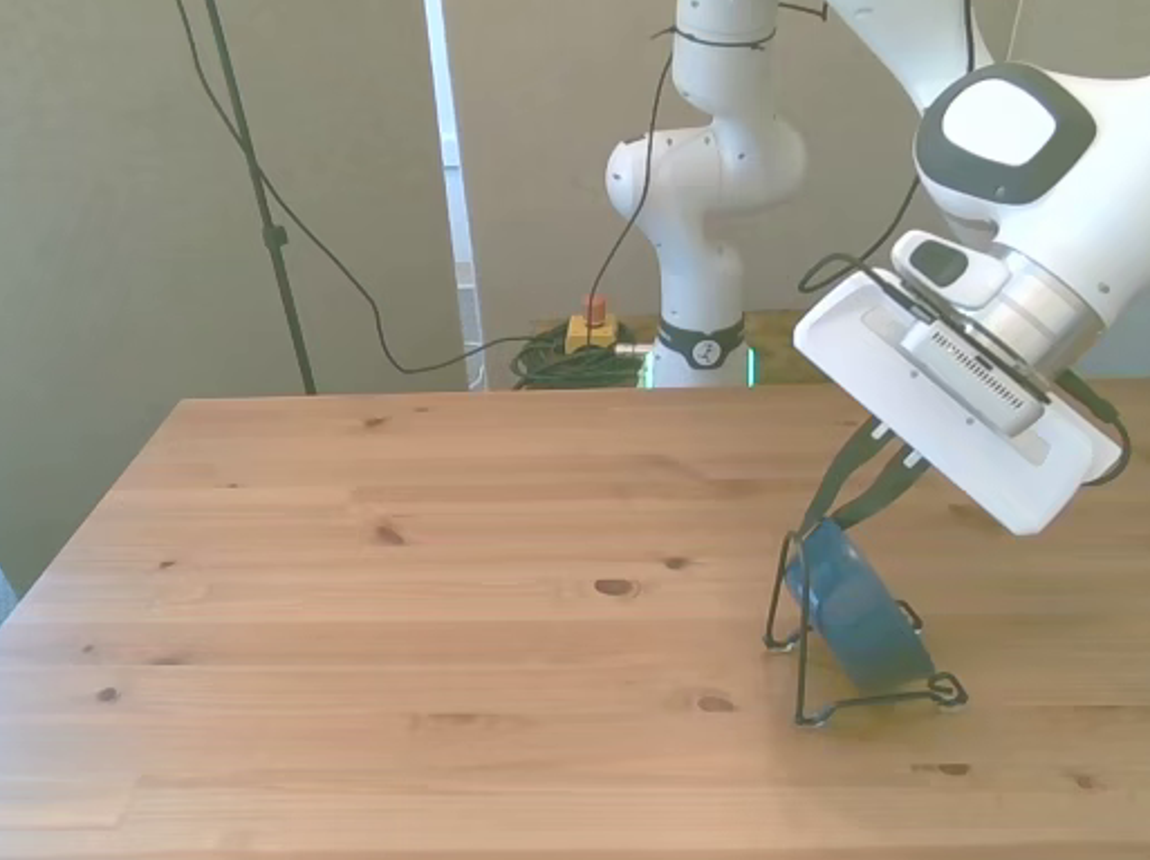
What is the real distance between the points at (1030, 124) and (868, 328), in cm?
14.5
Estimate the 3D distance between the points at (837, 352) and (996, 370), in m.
0.094
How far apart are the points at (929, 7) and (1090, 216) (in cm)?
25.9
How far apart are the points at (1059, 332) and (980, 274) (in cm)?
5.5
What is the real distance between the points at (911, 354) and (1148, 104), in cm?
18.3
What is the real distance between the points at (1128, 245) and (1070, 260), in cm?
3.0
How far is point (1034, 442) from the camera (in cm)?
53.4
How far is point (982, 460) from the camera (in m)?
0.542
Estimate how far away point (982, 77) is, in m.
0.535
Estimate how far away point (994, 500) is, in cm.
54.2
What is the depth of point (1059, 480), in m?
0.529
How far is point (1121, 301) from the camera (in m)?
0.505
